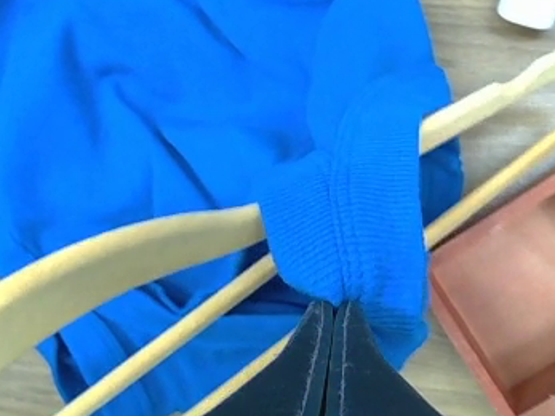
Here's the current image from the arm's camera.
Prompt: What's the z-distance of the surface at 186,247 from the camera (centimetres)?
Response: 15.8 centimetres.

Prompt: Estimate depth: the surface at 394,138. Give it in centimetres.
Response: 15.9 centimetres.

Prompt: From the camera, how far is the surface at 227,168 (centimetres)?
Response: 34.6 centimetres.

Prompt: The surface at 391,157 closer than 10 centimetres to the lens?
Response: No.

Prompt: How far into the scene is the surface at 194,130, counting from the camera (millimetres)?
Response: 354 millimetres.

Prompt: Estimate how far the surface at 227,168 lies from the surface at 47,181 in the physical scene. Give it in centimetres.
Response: 10.9 centimetres.

